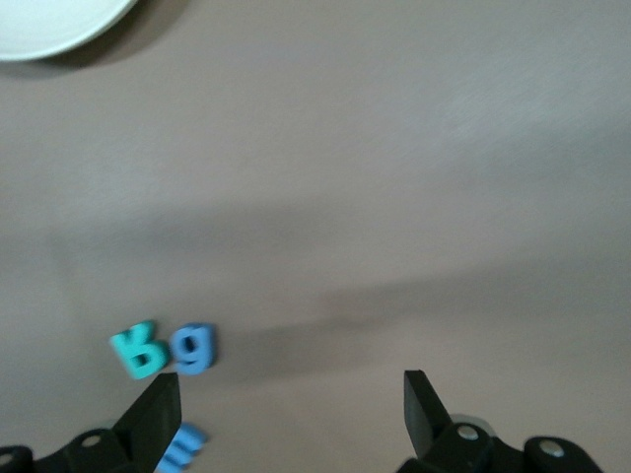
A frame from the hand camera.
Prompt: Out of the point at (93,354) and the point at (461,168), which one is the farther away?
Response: The point at (93,354)

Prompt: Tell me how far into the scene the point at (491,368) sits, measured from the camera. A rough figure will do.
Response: Approx. 24 centimeters

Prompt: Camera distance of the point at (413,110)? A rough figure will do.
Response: Approx. 22 centimeters

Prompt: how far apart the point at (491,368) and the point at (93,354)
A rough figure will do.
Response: Approx. 27 centimeters

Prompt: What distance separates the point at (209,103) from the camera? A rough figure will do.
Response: Approx. 23 centimeters

